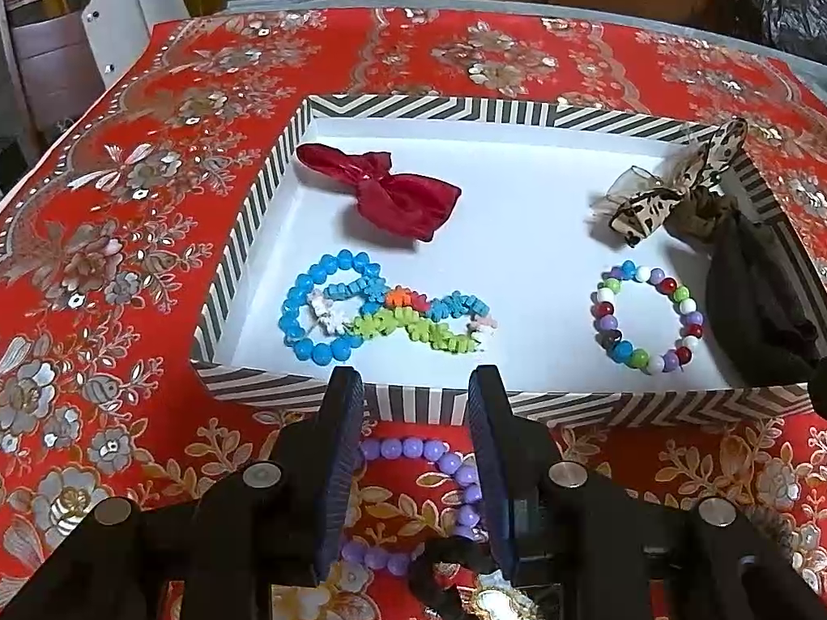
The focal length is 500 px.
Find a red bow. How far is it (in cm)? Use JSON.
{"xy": [406, 203], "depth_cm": 28.5}
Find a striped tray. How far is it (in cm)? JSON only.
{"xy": [253, 386], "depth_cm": 20.0}
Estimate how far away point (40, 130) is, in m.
0.911
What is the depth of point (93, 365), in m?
0.231
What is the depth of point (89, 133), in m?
0.406
